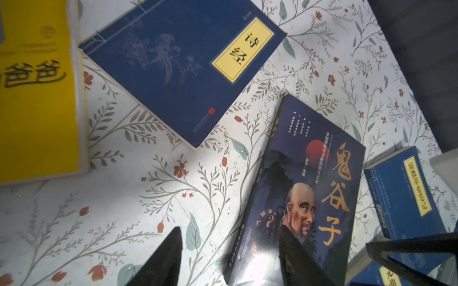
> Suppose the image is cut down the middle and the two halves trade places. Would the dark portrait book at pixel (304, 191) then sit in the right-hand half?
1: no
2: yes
1
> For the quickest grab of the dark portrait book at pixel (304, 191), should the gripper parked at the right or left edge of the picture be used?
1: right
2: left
1
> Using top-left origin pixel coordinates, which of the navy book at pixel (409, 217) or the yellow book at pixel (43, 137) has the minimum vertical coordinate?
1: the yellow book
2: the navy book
1
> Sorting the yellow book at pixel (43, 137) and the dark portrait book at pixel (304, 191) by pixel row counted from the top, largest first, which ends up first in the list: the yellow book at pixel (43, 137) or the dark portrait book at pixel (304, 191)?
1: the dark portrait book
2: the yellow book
1
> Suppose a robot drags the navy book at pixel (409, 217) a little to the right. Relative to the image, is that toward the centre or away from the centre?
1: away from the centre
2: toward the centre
1
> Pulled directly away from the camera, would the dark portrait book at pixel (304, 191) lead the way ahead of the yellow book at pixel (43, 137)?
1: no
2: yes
2
